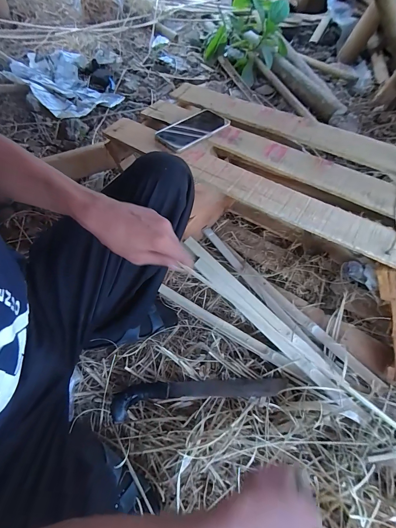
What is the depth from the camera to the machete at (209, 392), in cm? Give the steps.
Edges: (109, 410), (286, 379)
Physical size across the view ~ 39.4 cm
Size in pixels = sqrt((286 - 109)**2 + (410 - 379)**2) = 180 px
Focal length ~ 270 px
Depth = focal length * physical size / size in pixels = 270 * 39.4 / 180 = 59.1 cm
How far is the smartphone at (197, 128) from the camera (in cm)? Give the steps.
Edges: (162, 144), (220, 116)
Physical size across the view ~ 14.3 cm
Size in pixels = sqrt((220 - 162)**2 + (144 - 116)**2) = 64 px
Depth = focal length * physical size / size in pixels = 270 * 14.3 / 64 = 60.3 cm
